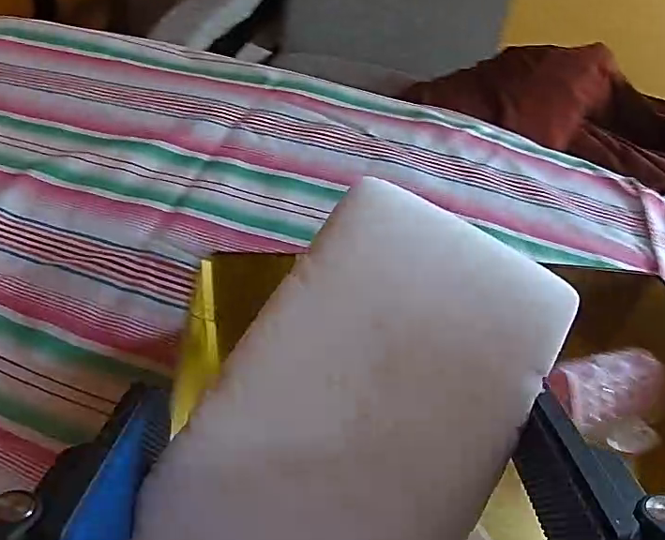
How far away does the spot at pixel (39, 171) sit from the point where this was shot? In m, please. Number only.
0.383
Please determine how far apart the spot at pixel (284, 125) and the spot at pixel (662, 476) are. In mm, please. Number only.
372
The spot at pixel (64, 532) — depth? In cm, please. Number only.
6.9
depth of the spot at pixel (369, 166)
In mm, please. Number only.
430
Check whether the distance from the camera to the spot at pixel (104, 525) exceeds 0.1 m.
no
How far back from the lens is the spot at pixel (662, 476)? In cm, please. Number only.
27.1
